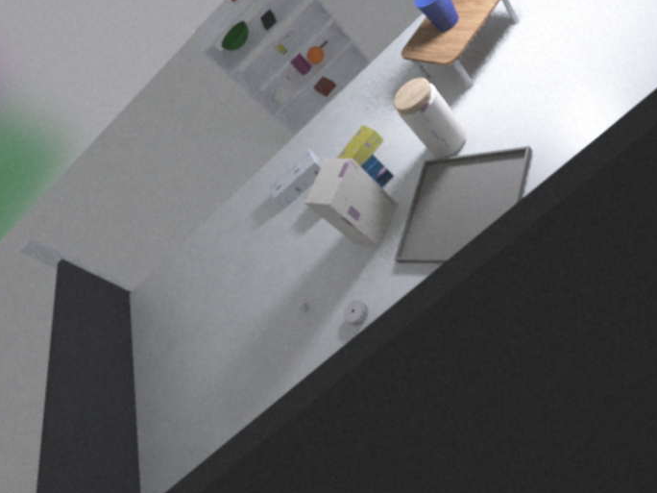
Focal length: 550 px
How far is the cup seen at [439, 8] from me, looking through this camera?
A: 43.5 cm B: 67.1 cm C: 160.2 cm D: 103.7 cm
D
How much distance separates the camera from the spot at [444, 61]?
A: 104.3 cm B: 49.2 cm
A
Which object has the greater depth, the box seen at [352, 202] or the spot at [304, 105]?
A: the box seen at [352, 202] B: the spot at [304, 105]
B
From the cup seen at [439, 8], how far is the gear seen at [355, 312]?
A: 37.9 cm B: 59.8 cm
B
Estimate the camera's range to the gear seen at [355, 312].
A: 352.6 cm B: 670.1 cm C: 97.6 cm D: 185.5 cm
C
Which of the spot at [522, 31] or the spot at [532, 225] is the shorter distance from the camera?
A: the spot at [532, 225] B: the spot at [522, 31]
A
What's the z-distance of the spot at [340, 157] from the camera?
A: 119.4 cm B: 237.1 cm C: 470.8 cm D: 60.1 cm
A
